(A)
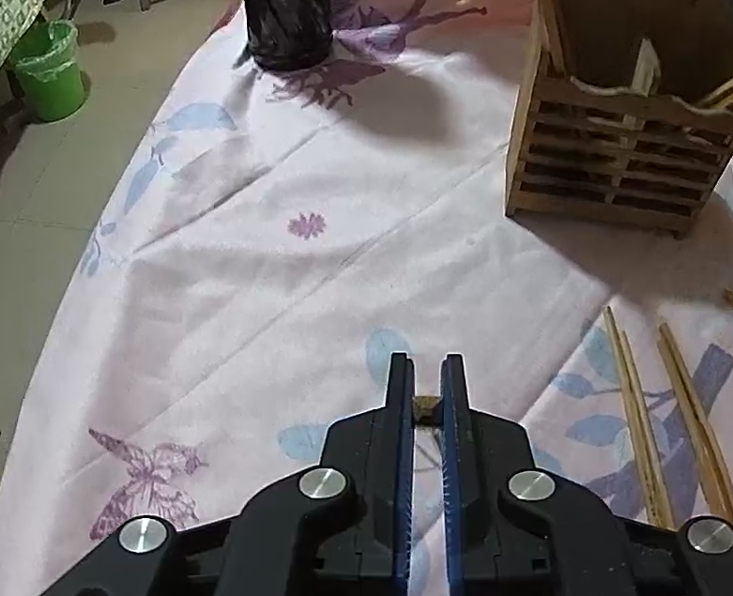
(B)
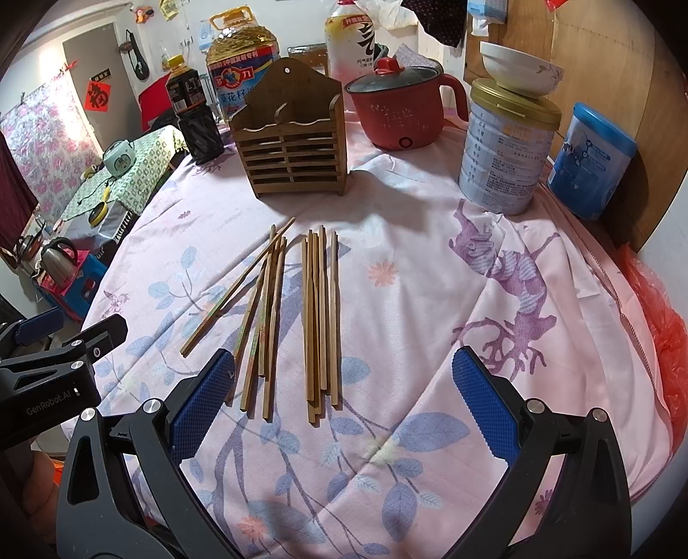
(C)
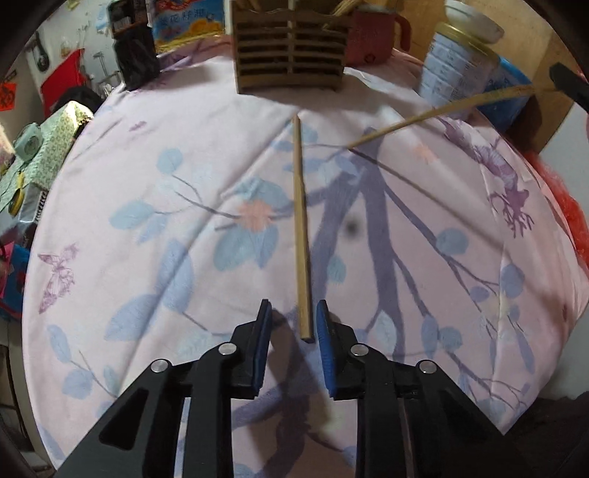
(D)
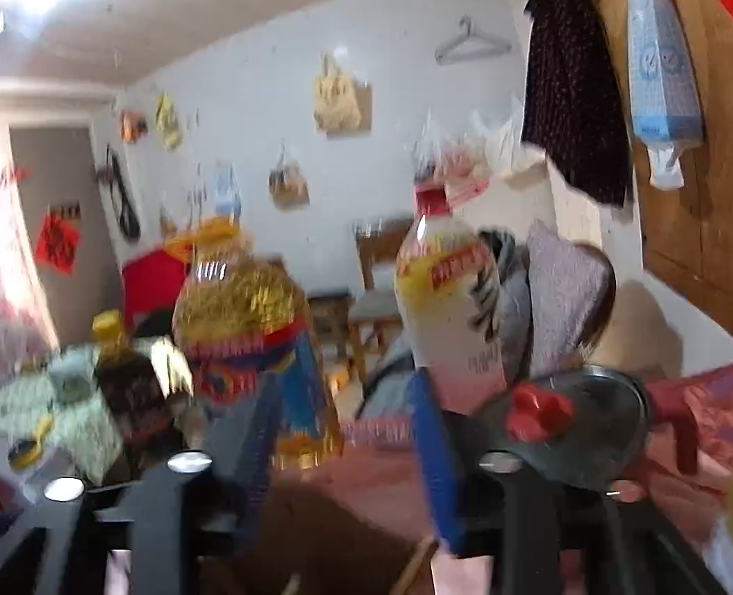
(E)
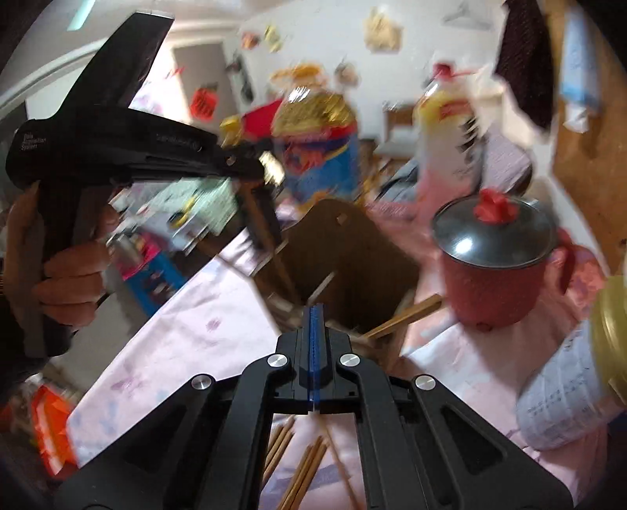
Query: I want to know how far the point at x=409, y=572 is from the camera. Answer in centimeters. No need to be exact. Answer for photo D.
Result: 19 centimeters.
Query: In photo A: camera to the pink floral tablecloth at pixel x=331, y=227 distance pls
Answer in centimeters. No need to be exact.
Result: 39 centimeters.
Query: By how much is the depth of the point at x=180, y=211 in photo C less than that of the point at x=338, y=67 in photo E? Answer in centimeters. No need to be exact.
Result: 175 centimeters.
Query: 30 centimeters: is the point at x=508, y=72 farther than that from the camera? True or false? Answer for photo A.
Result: True.
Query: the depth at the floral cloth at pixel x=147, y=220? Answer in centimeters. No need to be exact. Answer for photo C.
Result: 15 centimeters.
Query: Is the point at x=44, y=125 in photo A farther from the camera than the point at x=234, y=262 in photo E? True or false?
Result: True.
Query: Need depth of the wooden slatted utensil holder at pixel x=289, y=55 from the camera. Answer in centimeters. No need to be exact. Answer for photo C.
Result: 21 centimeters.
